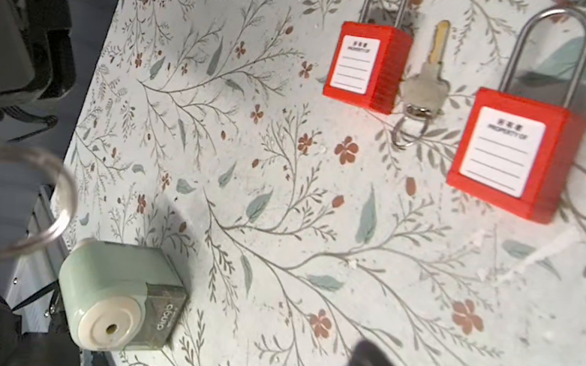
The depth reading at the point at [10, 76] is 12.3 centimeters.
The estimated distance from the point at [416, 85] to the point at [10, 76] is 22.1 centimeters.
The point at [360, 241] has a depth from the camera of 31.0 centimeters.
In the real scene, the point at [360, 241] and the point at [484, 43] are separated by 12.1 centimeters, point to point.
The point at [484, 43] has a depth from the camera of 27.0 centimeters.
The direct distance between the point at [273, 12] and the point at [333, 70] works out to 10.8 centimeters.
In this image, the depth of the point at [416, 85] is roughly 29.1 centimeters.
